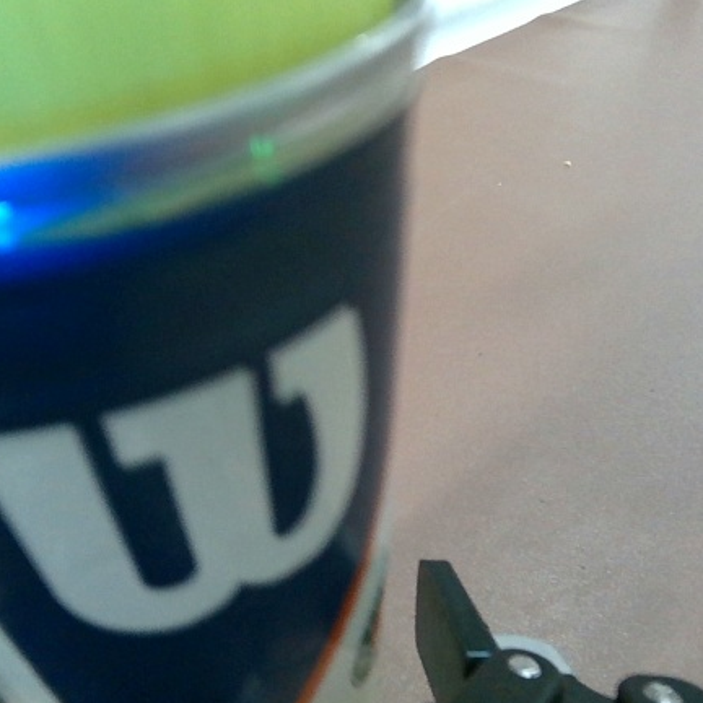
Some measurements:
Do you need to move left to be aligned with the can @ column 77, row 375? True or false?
True.
